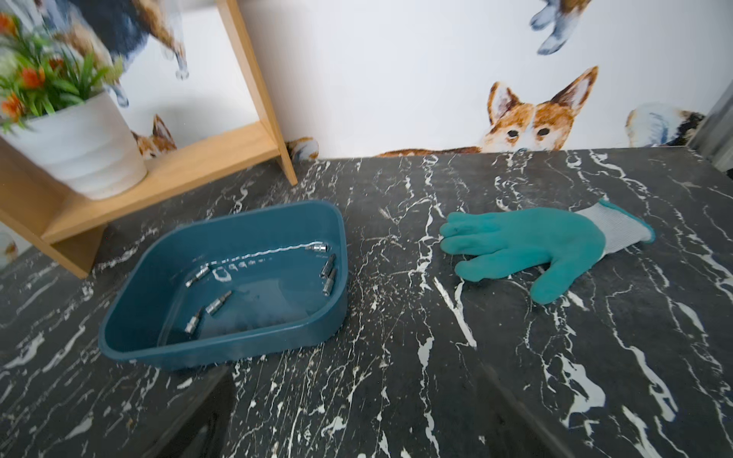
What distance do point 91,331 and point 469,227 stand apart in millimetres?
497

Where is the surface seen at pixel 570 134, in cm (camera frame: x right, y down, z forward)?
(37.4, -15.8, 44.4)

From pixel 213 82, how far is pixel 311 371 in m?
0.545

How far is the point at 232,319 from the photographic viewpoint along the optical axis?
0.305 meters

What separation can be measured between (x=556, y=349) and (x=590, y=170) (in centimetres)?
29.9

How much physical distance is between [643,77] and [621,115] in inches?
1.99

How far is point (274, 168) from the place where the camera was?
542 millimetres

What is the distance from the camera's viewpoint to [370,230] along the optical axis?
373 millimetres

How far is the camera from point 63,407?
26.7 cm

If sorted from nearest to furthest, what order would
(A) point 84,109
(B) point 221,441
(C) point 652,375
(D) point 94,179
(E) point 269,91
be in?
(B) point 221,441 → (C) point 652,375 → (A) point 84,109 → (D) point 94,179 → (E) point 269,91

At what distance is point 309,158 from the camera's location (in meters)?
0.586

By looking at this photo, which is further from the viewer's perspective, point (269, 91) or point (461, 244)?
point (269, 91)

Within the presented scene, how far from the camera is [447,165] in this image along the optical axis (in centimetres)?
45.5

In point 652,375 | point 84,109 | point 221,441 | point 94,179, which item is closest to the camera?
point 221,441

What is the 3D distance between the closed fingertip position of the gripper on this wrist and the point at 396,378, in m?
0.165

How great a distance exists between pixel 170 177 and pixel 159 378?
298 millimetres

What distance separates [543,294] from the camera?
25.4 cm

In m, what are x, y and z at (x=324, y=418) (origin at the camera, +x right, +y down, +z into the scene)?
(-0.008, 0.046, 0.069)

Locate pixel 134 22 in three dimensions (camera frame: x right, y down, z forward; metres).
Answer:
(-0.410, -0.364, 0.476)

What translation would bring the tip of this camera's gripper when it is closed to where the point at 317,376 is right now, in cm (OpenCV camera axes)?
(-3.8, 8.0, 15.4)

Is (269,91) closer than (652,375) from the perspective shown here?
No

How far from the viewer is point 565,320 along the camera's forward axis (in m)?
0.248

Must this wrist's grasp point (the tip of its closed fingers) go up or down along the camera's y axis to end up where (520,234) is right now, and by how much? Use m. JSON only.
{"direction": "up", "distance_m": 0.047}

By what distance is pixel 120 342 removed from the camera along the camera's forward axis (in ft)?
0.825

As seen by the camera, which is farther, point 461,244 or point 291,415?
point 461,244

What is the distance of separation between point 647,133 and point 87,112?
84.4 centimetres

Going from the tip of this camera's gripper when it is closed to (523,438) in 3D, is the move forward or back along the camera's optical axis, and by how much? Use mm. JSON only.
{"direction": "back", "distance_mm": 28}
